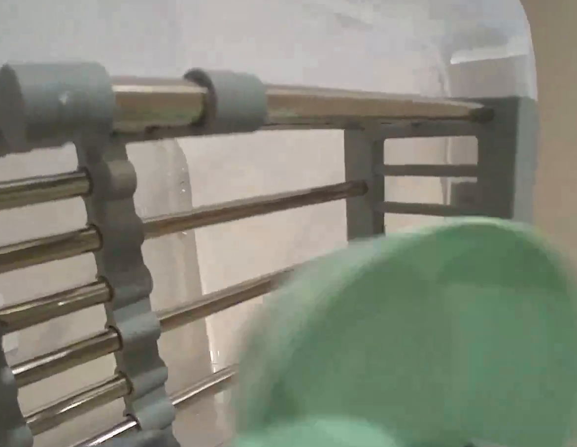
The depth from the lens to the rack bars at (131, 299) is 0.148 m.
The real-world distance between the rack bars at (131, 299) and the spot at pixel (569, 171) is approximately 0.793 m.
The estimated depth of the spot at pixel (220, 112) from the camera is 0.092 m.
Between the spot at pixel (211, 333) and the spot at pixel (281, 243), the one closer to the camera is the spot at pixel (211, 333).
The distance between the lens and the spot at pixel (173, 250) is 0.357 m.
